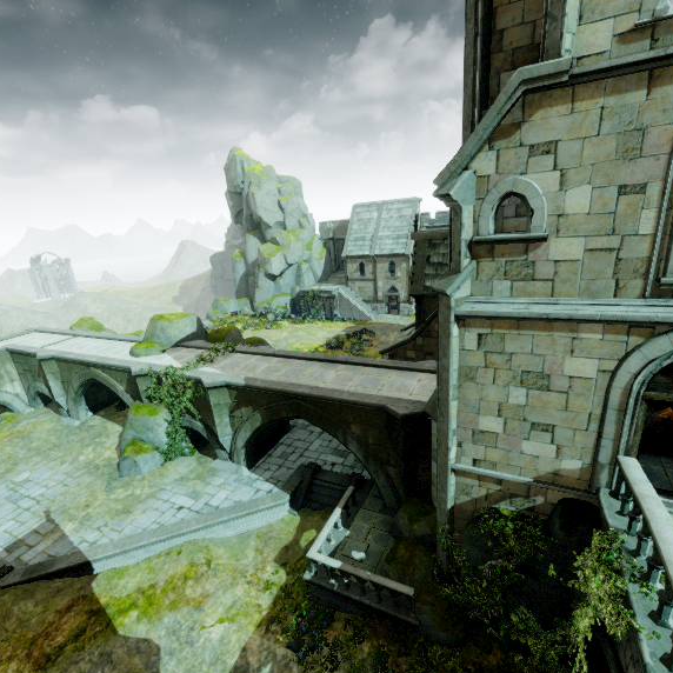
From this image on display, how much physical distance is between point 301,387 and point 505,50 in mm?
12427

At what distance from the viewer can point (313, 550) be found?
42.0 feet

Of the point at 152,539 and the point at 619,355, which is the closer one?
the point at 619,355

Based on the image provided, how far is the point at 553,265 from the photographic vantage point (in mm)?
8289

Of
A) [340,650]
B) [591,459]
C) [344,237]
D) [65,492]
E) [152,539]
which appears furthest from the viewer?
[344,237]

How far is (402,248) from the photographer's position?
1755 inches

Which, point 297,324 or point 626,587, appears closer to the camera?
point 626,587

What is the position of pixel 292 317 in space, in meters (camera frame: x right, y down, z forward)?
(-5.72, -2.44, 48.50)

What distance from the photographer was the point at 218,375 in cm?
1780

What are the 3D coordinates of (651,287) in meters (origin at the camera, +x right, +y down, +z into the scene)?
(6.32, -0.97, 7.69)

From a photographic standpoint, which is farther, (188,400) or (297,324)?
(297,324)

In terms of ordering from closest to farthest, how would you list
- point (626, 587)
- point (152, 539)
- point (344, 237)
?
point (626, 587)
point (152, 539)
point (344, 237)

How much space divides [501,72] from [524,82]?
2.88 metres

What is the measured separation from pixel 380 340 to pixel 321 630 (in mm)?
28943

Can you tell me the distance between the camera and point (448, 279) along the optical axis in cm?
914

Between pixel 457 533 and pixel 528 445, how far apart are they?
3.53 meters

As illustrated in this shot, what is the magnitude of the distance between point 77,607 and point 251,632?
6.70 metres

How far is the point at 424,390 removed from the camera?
15.1m

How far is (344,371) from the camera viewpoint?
17.6 meters

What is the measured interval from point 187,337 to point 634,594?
907 inches

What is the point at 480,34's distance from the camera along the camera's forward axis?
941cm

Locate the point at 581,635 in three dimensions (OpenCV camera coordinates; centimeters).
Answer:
(489, 598, 739)

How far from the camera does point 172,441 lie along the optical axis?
775 inches
